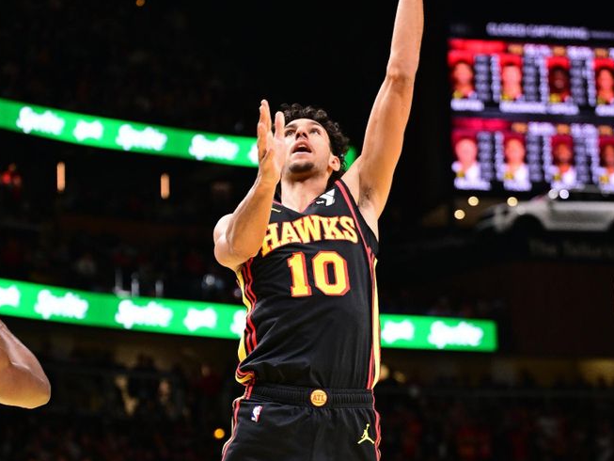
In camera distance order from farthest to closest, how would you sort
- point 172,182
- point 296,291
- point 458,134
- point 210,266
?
point 172,182, point 210,266, point 458,134, point 296,291

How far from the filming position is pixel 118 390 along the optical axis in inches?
770

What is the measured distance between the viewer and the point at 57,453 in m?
16.5

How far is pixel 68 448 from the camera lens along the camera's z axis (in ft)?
55.2

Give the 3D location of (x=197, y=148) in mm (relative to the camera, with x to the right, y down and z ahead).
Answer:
(-2226, -1679, 23922)

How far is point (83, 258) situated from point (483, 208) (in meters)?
10.7

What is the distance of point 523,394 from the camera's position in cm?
2167

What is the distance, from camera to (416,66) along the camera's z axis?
5073mm

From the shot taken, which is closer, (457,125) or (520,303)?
(457,125)

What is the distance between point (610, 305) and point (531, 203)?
2.64 metres

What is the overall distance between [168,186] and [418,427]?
11.2 metres

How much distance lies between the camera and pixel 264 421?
14.5 ft

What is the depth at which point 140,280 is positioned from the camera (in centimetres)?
2101

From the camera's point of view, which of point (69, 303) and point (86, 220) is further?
point (86, 220)

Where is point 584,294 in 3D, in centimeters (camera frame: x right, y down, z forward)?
(568, 130, 2415)

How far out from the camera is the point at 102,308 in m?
20.4

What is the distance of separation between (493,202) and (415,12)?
2259 centimetres

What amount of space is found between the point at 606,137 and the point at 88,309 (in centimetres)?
912

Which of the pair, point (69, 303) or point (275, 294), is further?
point (69, 303)

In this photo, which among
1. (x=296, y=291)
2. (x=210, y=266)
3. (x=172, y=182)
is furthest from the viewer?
(x=172, y=182)

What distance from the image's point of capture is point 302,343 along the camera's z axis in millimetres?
4523

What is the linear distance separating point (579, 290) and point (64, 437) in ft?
38.1

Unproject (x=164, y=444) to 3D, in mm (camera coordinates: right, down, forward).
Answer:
(-2238, 3350, 18331)
